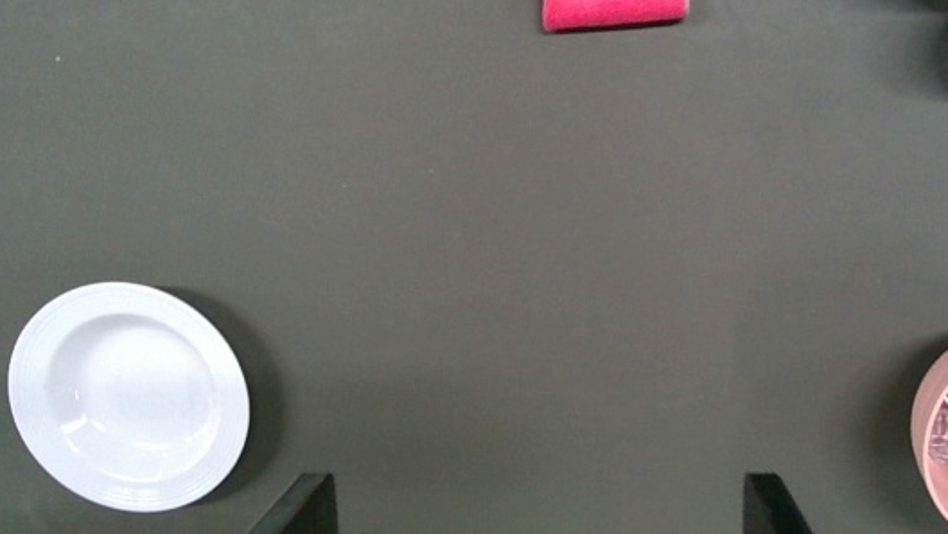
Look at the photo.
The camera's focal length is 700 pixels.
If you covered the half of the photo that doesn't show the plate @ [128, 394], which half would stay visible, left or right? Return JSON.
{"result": "left"}
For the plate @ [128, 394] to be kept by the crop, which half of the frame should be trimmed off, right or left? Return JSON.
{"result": "right"}
